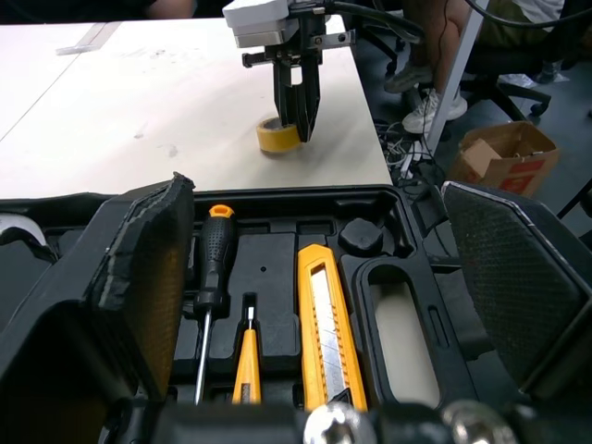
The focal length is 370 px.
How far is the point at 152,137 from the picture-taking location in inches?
15.62

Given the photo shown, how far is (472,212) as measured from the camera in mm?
84

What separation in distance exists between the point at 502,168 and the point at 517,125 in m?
0.204

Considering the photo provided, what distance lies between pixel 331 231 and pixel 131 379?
0.211 metres

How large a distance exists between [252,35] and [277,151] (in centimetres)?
10.8

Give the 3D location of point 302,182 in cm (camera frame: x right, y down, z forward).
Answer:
(0.4, -3.4, 33.3)

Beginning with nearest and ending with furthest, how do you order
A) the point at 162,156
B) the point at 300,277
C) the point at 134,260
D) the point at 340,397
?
the point at 134,260
the point at 340,397
the point at 300,277
the point at 162,156

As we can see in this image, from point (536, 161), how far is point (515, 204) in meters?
1.152

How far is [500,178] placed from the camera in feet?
3.397

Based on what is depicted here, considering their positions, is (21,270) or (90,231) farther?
(21,270)

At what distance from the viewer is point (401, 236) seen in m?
0.243

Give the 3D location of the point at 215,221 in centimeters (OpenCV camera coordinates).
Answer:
(-5.7, 0.1, 25.0)

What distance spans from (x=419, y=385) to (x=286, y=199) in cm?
14.8

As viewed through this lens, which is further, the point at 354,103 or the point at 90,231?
the point at 354,103

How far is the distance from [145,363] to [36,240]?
0.225 metres

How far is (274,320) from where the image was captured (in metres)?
0.206

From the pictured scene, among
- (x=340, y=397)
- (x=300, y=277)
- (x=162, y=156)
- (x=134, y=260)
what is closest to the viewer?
(x=134, y=260)

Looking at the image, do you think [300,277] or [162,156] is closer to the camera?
[300,277]

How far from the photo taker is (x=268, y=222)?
0.885ft

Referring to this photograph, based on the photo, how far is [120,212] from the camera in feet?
0.218

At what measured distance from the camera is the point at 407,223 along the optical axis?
24.6 cm

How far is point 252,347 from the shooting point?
7.83 inches

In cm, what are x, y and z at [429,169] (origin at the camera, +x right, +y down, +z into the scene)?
(46.2, -17.3, 126.3)
